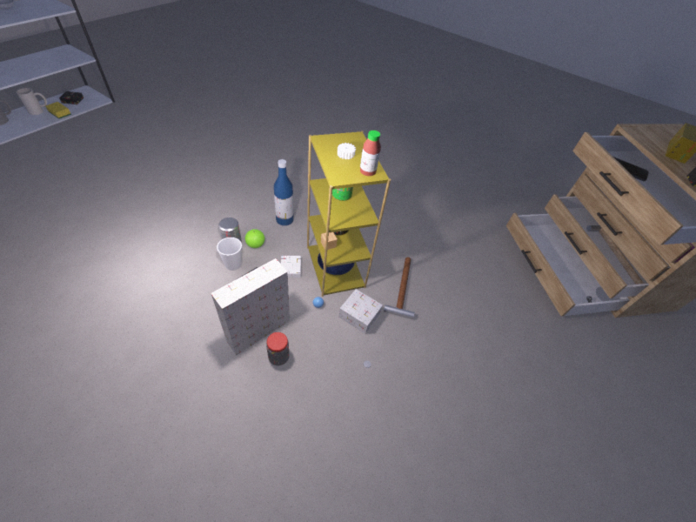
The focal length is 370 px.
<question>Which sits further from the lens, the jar @ 277,348 or the spot at pixel 353,282?</question>
<answer>the spot at pixel 353,282</answer>
<question>Between the spot at pixel 228,301 and the bottle @ 284,196, which is at greater depth?</question>
<answer>the bottle @ 284,196</answer>
<question>depth of the box @ 360,311</question>
<answer>4.2 ft</answer>
<question>How far does the spot at pixel 67,379 lie from the point of view of this shot?</question>
<answer>3.6 ft</answer>
<question>Does the camera see the spot at pixel 198,208 at a greater distance than the spot at pixel 361,316?</question>
<answer>yes</answer>
<question>How far does the camera sit from the spot at pixel 655,276?</question>
<answer>4.2 ft</answer>
<question>Next, the distance between the box @ 360,311 and the bottle @ 284,196.</question>
<answer>1.8 ft</answer>
